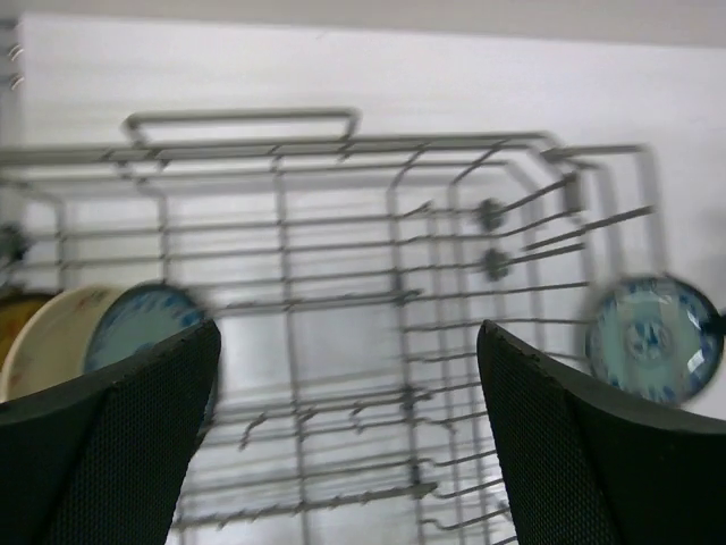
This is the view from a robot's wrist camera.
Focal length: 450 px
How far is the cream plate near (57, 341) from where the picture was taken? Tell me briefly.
Roughly 312 mm from the viewpoint.

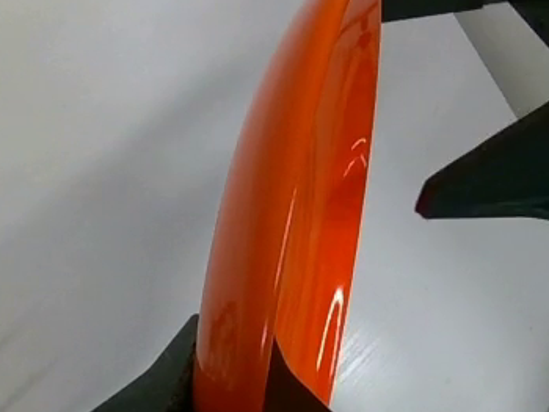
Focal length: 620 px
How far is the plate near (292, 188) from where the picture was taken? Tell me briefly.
Roughly 90 mm from the viewpoint.

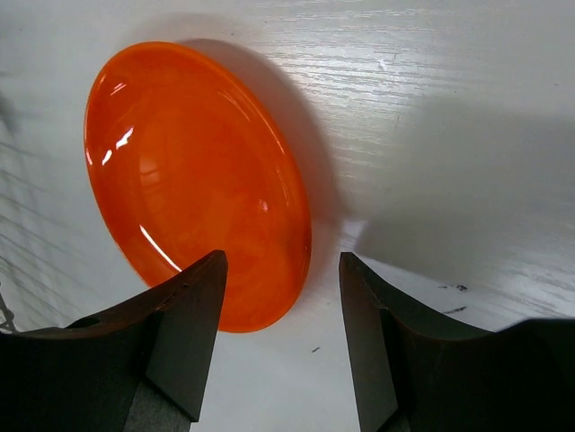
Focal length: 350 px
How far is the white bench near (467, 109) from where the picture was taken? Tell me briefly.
Roughly 112 mm from the viewpoint.

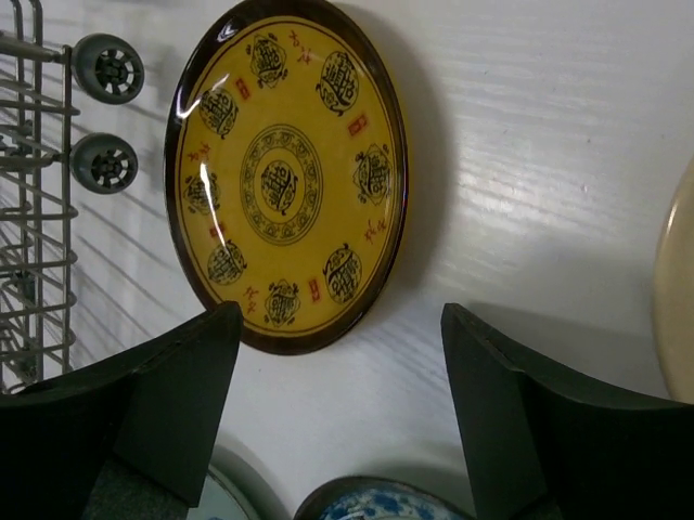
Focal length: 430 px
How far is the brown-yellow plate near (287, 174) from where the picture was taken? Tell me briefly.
Roughly 189 mm from the viewpoint.

